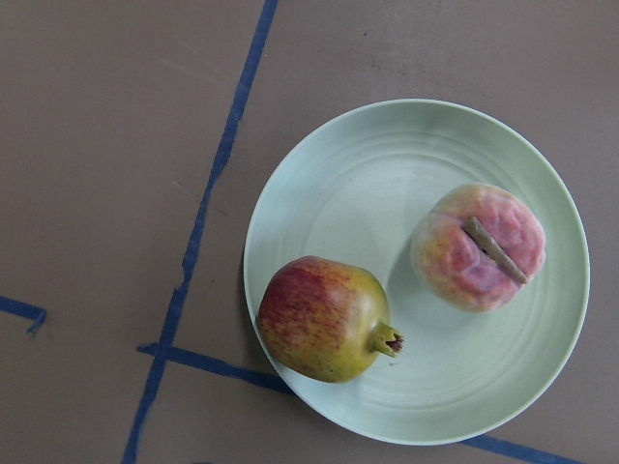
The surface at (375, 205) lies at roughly 12.6 inches from the camera.
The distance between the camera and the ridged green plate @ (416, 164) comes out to 12.7 inches.
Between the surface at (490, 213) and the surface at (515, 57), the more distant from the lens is the surface at (515, 57).
